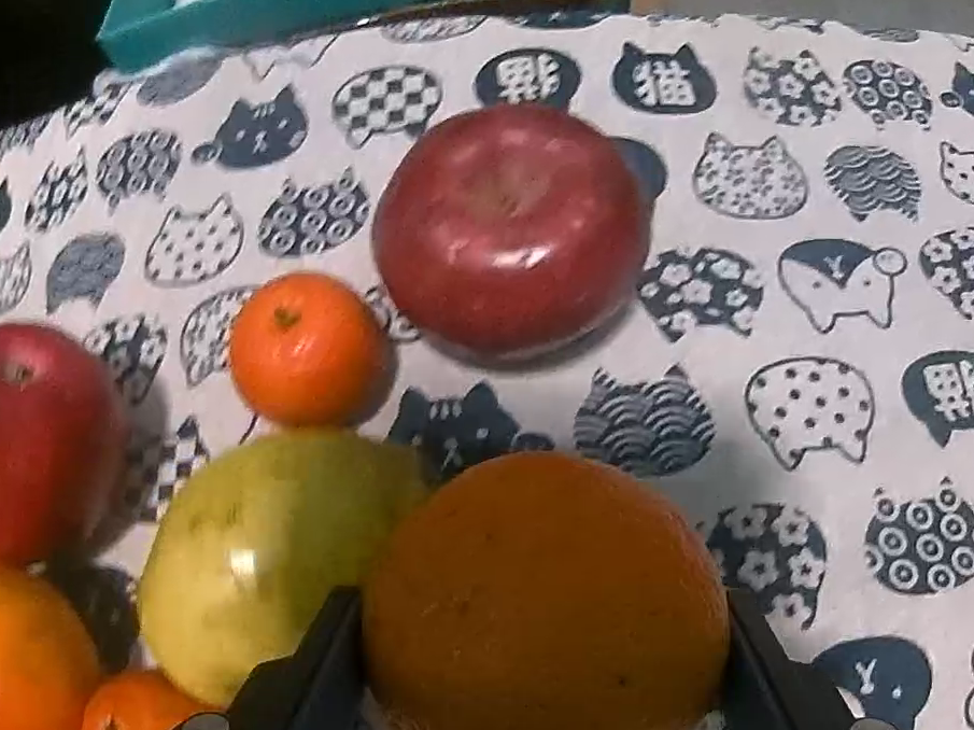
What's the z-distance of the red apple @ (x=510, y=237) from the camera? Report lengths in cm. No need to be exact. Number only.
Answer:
15
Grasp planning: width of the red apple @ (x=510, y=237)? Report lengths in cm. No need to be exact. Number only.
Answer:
7
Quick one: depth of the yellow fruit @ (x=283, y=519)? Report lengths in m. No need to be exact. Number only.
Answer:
0.13
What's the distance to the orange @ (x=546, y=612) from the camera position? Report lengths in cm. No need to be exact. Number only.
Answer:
9
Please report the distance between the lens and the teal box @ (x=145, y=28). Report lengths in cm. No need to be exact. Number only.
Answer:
30
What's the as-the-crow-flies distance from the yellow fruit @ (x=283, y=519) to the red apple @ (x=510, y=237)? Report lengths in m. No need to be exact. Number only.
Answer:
0.08
